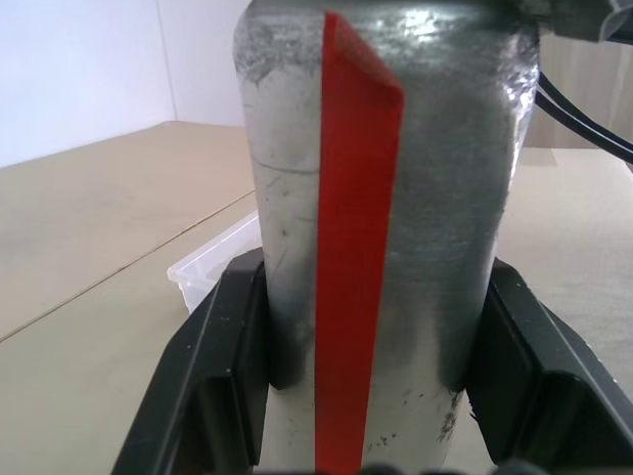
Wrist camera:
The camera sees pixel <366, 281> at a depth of 6.0 centimeters.
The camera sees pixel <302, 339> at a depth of 6.9 centimeters.
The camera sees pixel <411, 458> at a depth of 8.0 centimeters.
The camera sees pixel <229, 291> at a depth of 7.2 centimeters.
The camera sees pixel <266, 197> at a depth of 6.3 centimeters.
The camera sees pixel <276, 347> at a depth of 7.5 centimeters.
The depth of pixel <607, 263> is 30.4 centimeters.
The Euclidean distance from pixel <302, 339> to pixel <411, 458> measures 3.7 centimeters.
